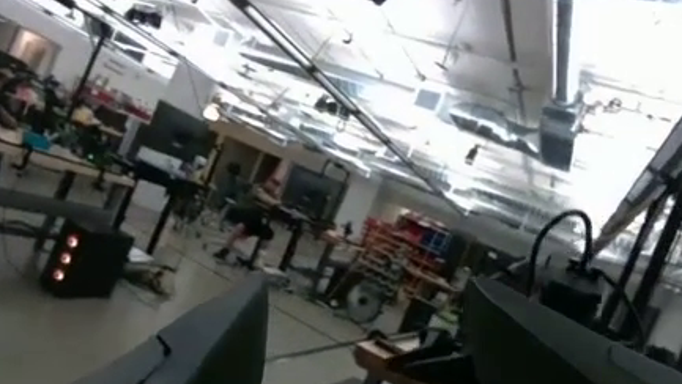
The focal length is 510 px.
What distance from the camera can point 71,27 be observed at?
5164 millimetres

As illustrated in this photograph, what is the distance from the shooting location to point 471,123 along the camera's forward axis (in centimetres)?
580.3

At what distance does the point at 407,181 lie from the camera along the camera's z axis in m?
5.897

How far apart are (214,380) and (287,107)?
5.928m

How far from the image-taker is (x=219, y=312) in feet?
0.269

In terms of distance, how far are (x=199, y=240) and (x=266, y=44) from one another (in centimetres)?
236.7

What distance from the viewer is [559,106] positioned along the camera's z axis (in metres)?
4.803

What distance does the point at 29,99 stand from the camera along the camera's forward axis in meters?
3.355

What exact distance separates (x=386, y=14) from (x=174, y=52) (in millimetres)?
2455

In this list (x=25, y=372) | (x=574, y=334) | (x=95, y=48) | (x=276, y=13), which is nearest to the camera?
(x=574, y=334)

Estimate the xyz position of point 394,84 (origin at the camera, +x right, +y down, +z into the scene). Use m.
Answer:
(0.605, -1.227, 5.896)

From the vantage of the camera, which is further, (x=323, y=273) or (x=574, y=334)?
(x=323, y=273)

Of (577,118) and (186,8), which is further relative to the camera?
(186,8)

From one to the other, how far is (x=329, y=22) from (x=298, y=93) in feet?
2.877

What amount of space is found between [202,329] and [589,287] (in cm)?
53.9

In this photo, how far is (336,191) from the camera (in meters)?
5.785

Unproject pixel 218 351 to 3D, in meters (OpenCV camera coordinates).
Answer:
(-0.017, 0.023, 0.071)

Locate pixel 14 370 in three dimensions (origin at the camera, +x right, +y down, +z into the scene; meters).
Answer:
(-1.536, 0.840, 2.305)

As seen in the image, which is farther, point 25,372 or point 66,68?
point 66,68

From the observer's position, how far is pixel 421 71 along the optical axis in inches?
223.87

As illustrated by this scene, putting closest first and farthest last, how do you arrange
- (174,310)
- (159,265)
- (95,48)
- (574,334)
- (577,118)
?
(574,334) → (174,310) → (159,265) → (577,118) → (95,48)

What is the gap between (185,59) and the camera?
569.5 cm

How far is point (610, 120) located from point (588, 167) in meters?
0.870
